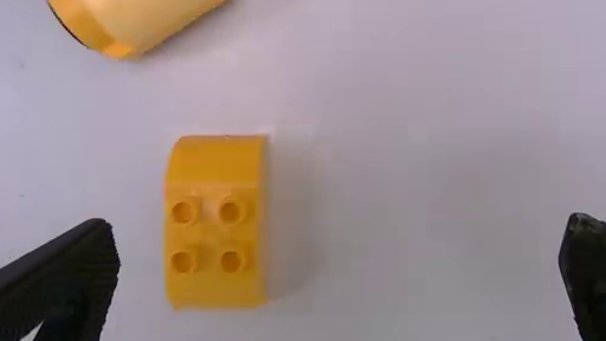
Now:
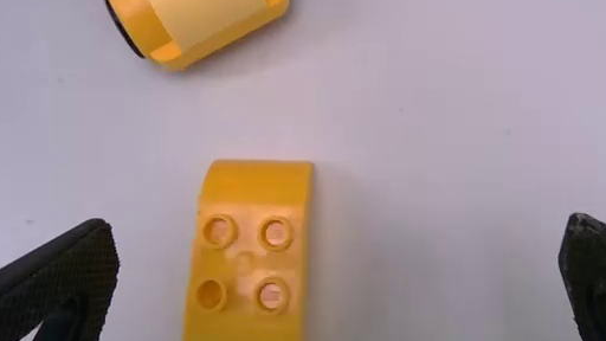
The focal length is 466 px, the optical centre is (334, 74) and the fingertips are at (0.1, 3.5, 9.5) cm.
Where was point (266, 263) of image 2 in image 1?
[227, 234]
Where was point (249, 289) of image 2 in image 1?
[214, 255]
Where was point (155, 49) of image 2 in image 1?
[103, 47]
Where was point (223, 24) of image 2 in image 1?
[165, 22]
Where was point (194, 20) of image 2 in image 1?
[137, 25]
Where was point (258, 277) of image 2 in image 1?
[221, 246]
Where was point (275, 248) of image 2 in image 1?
[233, 222]
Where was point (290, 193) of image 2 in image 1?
[244, 175]
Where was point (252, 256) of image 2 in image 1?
[215, 230]
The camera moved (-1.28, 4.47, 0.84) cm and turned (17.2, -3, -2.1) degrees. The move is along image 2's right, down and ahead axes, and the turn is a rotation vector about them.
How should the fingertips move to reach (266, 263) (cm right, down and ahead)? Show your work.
In image 1: (227, 234)
Lens distortion: small
With the camera's turn undone = (227, 234) rotated by (-17.2, 3, 2.1) degrees = (227, 406)
Disparity in y = 406 − 263 = 143 px
Pixels from centre = 406 − 74 = 332 px
Depth = (focal length × move down − pixels from centre × move ahead) ÷ disparity = (466 × 4.47 − 332 × 0.84) ÷ 143 = (2083.02 − 278.88) ÷ 143 = 1804.14 ÷ 143 = 12.6 cm
Right of the camera = (x − centre x) × depth ÷ focal length = (266 − 334) × 12.6 ÷ 466 = -1.8 cm
Down from the camera = (y − centre y) × depth ÷ focal length = (263 − 74) × 12.6 ÷ 466 = 5.1 cm
Offset = (right, down, depth) − fingertips = (-1.8, 5.1, 12.6) − (0.1, 3.5, 9.5) = (-1.9, 1.6, 3.1) cm
Between the fingers? no
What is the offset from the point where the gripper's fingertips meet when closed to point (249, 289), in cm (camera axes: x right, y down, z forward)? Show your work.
In image 1: (214, 255)
Lens distortion: small
With the camera's turn undone = (214, 255) rotated by (-17.2, 3, 2.1) degrees = (210, 434)
Disparity in y = 434 − 289 = 145 px
Pixels from centre = 434 − 74 = 360 px
Depth = (focal length × move down − pixels from centre × move ahead) ÷ disparity = (466 × 4.47 − 360 × 0.84) ÷ 145 = (2083.02 − 302.4) ÷ 145 = 1780.62 ÷ 145 = 12.3 cm
Right of the camera = (x − centre x) × depth ÷ focal length = (249 − 334) × 12.3 ÷ 466 = -2.2 cm
Down from the camera = (y − centre y) × depth ÷ focal length = (289 − 74) × 12.3 ÷ 466 = 5.7 cm
Offset = (right, down, depth) − fingertips = (-2.2, 5.7, 12.3) − (0.1, 3.5, 9.5) = (-2.3, 2.2, 2.8) cm
Between the fingers? no
